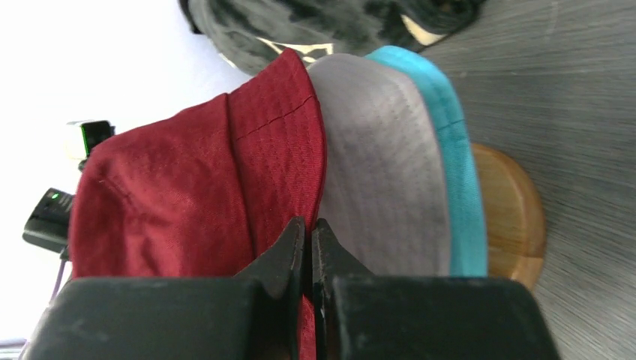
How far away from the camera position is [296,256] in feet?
0.313

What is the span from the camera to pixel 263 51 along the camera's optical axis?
0.478 metres

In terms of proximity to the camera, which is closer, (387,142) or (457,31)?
(387,142)

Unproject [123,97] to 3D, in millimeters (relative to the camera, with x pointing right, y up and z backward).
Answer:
(-428, 194, -723)

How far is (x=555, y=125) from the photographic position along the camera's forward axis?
222 mm

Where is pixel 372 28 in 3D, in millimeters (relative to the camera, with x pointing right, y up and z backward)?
(62, 165, -344)

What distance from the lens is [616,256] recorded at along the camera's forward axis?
181 mm

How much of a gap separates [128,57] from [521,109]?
2.488ft

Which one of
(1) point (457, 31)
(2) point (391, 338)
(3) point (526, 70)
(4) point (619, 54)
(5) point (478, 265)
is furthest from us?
(1) point (457, 31)

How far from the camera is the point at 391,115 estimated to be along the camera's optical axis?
15.1 centimetres

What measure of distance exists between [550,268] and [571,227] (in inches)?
1.20

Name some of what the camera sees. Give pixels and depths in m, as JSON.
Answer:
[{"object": "teal hat", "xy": [457, 150], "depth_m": 0.149}, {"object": "grey hat", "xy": [382, 172], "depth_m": 0.150}, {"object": "round wooden stand", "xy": [510, 210], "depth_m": 0.223}]

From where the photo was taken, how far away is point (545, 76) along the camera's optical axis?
0.764ft

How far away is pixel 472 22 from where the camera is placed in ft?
1.012

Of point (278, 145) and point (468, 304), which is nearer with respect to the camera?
point (468, 304)

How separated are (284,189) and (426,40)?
0.933 feet

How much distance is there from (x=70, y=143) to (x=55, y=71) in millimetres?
464

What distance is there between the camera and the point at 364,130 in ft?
0.501
